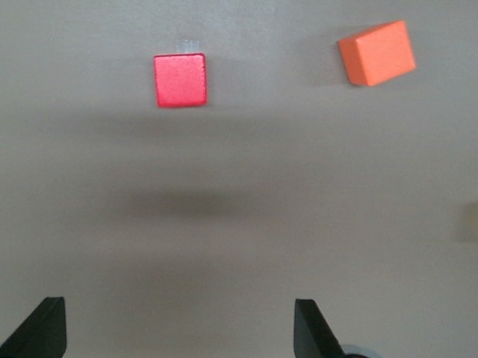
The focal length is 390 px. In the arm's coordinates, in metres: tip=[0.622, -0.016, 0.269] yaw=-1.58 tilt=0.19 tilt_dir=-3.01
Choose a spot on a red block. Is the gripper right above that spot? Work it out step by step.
Red block: at (180, 73)
Spot straight below the gripper: (188, 147)
Error right in the image ≈ -0.005 m
Error up in the image ≈ 0.083 m
Image right, in the arm's axes = (cos(yaw), sin(yaw)) = (cos(-1.58), sin(-1.58)) = (-0.009, -1.000)
Image up, in the arm's axes = (-sin(yaw), cos(yaw)) = (1.000, -0.009)
Move = error right × image right + error up × image up = -0.005 × (-0.009, -1.000) + 0.083 × (1.000, -0.009) = (0.083, 0.004) m
Goal = tip + move = (0.622, -0.016) + (0.083, 0.004) = (0.705, -0.012) m
Distance to move = √(0.083² + 0.004²) = 0.083 m
Lined up (within 0.02 m)? 0.083 ≥ 0.02, so no
